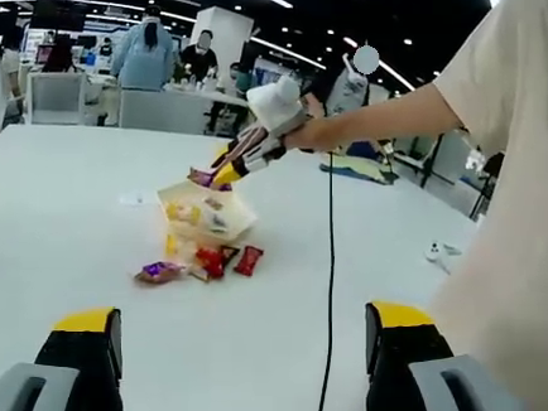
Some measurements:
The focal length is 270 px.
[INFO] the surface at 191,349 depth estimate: 28.4 centimeters
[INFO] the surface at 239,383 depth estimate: 26.3 centimeters
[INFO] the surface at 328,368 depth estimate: 31.8 centimeters
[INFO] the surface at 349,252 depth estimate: 62.5 centimeters
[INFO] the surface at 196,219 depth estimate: 52.4 centimeters
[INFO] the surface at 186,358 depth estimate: 27.0 centimeters
